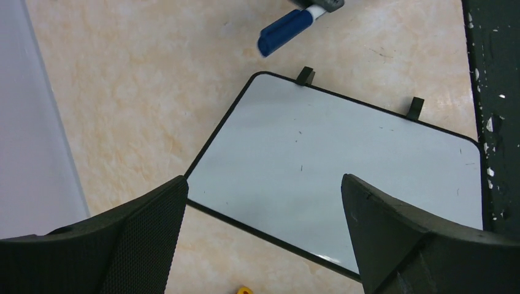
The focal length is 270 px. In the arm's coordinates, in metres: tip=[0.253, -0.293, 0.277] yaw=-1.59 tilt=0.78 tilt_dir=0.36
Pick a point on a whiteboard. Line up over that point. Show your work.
Whiteboard: pixel (300, 136)
Where the gripper would land: (313, 143)
Error right in the image ≈ -0.016 m
Error up in the image ≈ 0.007 m
Image right, in the arm's axes = (cos(yaw), sin(yaw)) = (cos(-1.59), sin(-1.59)) = (-0.019, -1.000)
Image up, in the arm's axes = (-sin(yaw), cos(yaw)) = (1.000, -0.019)
Move = error right · image right + error up · image up = -0.016 · (-0.019, -1.000) + 0.007 · (1.000, -0.019) = (0.007, 0.016) m
New position = tip + move = (0.253, -0.293) + (0.007, 0.016) = (0.260, -0.277) m
Distance to move = √(0.007² + 0.016²) = 0.017 m
Lined up before moving (within 0.02 m)? 0.017 < 0.02, so yes
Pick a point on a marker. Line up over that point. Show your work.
Marker: pixel (291, 24)
Where the gripper would land: (313, 143)
Error right in the image ≈ 0.006 m, after correcting for the viewing angle (in raw pixels, the point is left of the landing spot)
Error up in the image ≈ 0.091 m
Image right, in the arm's axes = (cos(yaw), sin(yaw)) = (cos(-1.59), sin(-1.59)) = (-0.019, -1.000)
Image up, in the arm's axes = (-sin(yaw), cos(yaw)) = (1.000, -0.019)
Move = error right · image right + error up · image up = 0.006 · (-0.019, -1.000) + 0.091 · (1.000, -0.019) = (0.091, -0.008) m
New position = tip + move = (0.253, -0.293) + (0.091, -0.008) = (0.344, -0.301) m
Distance to move = √(0.091² + (-0.008)²) = 0.091 m
Lined up before moving (within 0.02 m)? 0.091 ≥ 0.02, so no
